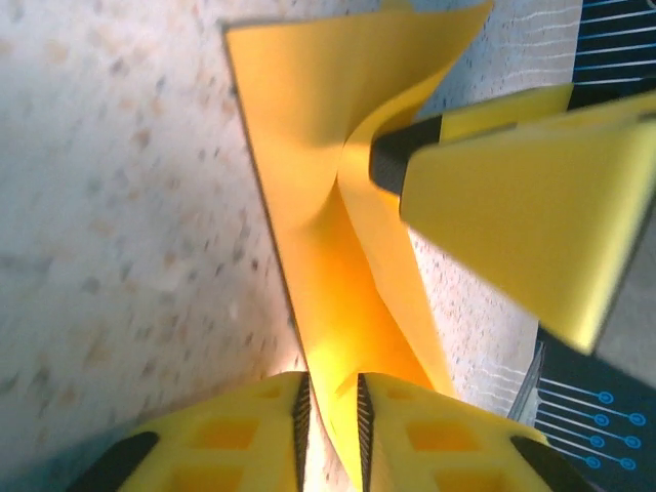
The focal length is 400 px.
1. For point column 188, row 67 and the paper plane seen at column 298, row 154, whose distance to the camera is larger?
paper plane seen at column 298, row 154
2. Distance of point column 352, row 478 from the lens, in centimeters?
13.2
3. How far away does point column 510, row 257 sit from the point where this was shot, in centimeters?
6.5
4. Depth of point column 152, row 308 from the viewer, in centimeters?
6.8
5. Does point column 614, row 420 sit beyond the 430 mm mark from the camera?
Yes.
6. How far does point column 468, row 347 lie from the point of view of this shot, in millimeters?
246
